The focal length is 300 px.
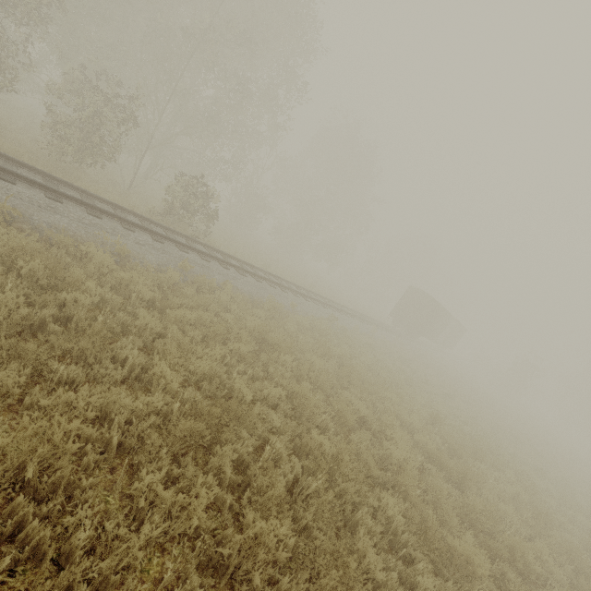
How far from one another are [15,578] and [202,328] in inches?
204

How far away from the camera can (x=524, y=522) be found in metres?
8.05

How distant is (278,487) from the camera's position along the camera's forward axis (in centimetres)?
388

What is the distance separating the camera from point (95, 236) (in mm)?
8039

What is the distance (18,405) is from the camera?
3559mm

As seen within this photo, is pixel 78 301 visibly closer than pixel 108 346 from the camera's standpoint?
No

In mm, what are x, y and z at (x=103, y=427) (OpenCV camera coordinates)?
(-2554, 1754, 3939)

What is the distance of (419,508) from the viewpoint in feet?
19.0

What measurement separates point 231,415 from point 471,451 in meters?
9.76

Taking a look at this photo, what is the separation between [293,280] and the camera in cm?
2323

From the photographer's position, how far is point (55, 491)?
116 inches

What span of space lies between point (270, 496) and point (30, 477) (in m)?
2.57

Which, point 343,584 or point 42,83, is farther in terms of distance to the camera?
point 42,83

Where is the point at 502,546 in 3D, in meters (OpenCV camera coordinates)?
(4.12, 4.98, 5.87)

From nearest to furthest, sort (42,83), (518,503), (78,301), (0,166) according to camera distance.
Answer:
(78,301)
(0,166)
(518,503)
(42,83)

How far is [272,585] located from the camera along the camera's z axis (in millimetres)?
3410

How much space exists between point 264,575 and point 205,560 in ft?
2.17

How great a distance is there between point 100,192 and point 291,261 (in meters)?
25.8

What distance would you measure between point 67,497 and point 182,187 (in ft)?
47.8

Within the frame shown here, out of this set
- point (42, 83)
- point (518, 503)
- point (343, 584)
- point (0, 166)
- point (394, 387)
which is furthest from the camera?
point (42, 83)

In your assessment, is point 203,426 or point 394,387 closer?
point 203,426
